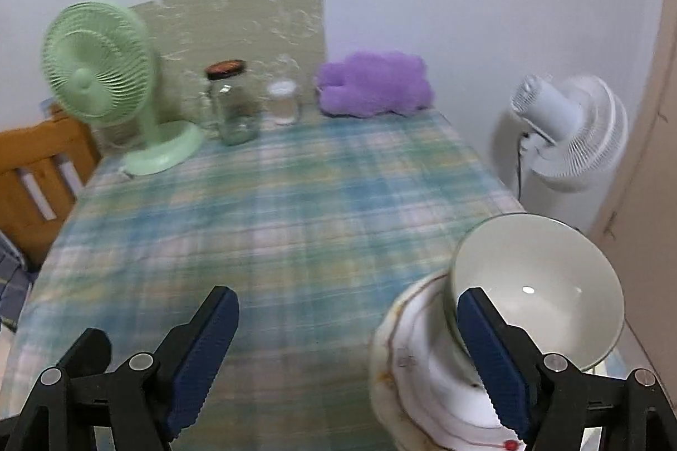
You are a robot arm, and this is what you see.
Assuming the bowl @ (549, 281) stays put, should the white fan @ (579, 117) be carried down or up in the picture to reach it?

down

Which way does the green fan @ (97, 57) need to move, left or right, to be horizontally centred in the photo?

right

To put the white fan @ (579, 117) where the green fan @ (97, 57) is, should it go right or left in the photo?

left

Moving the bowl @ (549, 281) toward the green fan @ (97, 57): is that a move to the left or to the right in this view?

left

